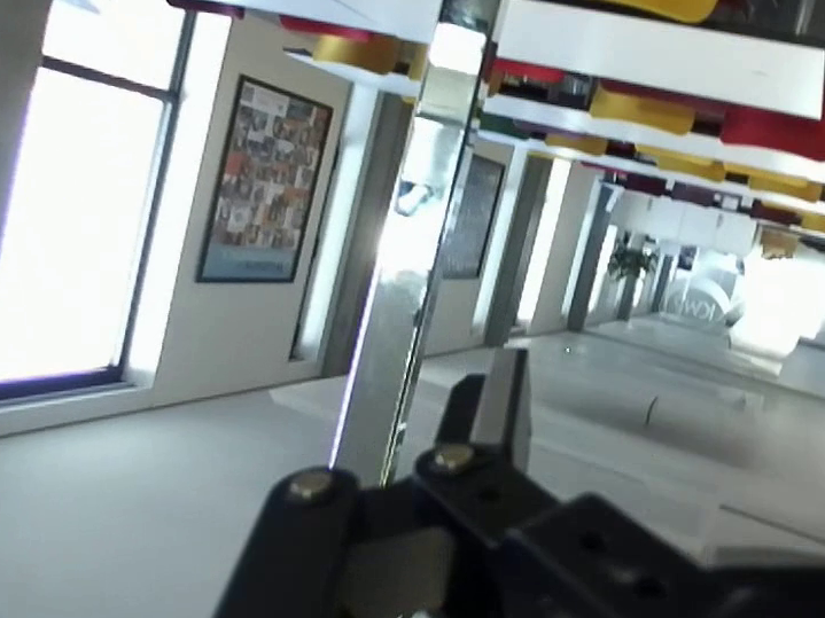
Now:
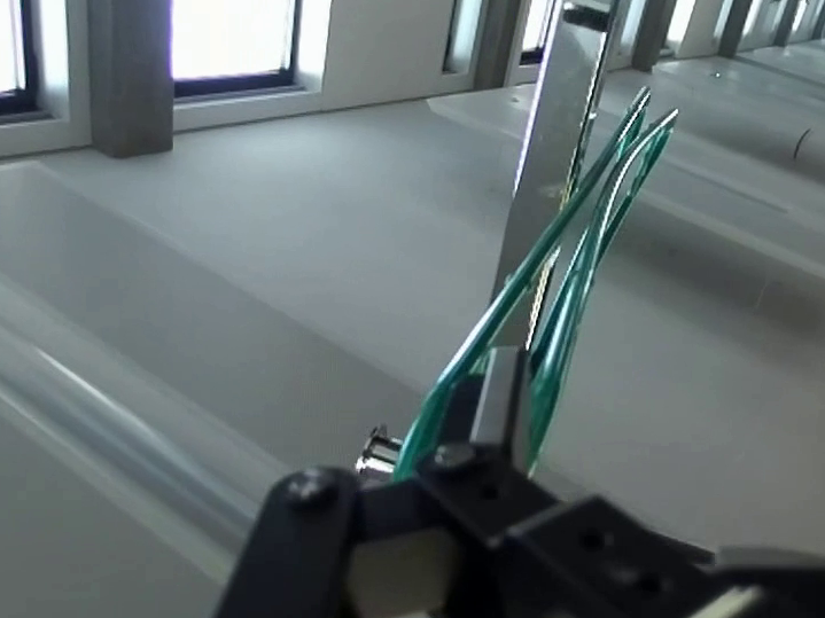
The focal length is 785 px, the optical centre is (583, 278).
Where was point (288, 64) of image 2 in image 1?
[118, 361]
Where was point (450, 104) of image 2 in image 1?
[295, 394]
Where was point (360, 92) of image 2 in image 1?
[196, 386]
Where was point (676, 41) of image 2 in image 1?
[526, 319]
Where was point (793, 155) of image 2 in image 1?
[645, 422]
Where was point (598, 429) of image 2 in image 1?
out of view
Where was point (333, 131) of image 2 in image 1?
[160, 429]
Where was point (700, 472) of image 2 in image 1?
out of view
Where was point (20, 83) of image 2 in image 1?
out of view
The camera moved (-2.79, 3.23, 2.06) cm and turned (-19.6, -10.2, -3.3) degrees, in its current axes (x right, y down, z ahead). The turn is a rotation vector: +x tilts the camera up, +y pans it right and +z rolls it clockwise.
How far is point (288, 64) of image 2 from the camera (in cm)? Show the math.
In image 1: (118, 361)
Lens distortion: small
Without the rotation = (118, 361) rotated by (19.6, 10.2, 3.3) degrees = (285, 70)
Disparity in y = 70 - 64 = 6 px, too small to triangulate
Depth by eye ≈ 477.5 cm
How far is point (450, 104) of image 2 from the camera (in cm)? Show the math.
In image 1: (295, 394)
Lens distortion: small
Without the rotation = (295, 394) rotated by (19.6, 10.2, 3.3) degrees = (446, 111)
Disparity in y = 111 - 104 = 7 px, too small to triangulate
Depth by eye ≈ 414.8 cm
